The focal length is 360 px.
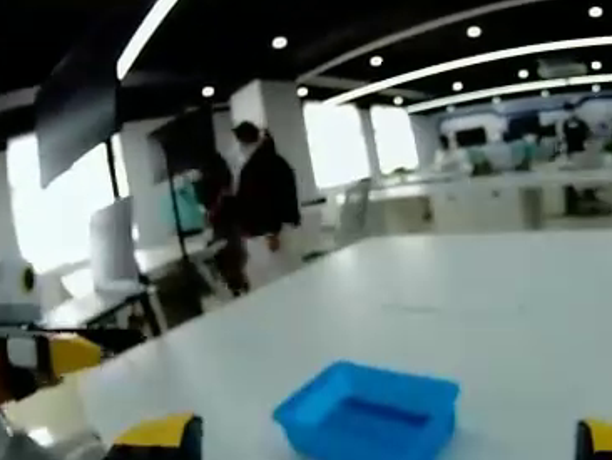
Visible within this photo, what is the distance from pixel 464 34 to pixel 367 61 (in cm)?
132.9

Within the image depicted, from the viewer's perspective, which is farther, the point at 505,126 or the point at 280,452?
the point at 505,126

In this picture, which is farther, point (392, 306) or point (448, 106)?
point (448, 106)

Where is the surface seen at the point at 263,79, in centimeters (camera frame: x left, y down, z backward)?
(57.9, -179.5, -399.2)

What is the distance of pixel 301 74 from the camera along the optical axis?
13.962 ft

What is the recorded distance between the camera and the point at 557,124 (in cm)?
401.3

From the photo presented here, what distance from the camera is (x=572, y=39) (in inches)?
118.70

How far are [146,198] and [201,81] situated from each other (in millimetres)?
1500

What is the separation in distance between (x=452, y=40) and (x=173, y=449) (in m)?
4.72

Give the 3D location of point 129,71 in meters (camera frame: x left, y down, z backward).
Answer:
(1.960, -1.665, -3.180)

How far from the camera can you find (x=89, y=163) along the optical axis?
3474 mm

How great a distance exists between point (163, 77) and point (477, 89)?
4.37 m

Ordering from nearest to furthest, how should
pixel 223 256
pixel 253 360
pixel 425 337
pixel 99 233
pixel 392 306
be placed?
pixel 425 337, pixel 253 360, pixel 392 306, pixel 99 233, pixel 223 256

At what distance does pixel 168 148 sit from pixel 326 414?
188.1cm

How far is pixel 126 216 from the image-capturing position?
33.69 inches

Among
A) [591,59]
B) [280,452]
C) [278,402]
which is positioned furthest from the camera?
[591,59]

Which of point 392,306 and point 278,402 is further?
point 392,306

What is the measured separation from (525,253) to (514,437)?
649mm

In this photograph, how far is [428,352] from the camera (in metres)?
0.48

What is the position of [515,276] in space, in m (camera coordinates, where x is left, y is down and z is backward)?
(-0.446, 0.099, -0.658)

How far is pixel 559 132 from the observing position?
3.96 m

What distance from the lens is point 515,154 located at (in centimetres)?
444.9

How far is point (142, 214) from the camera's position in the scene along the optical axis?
12.774 feet
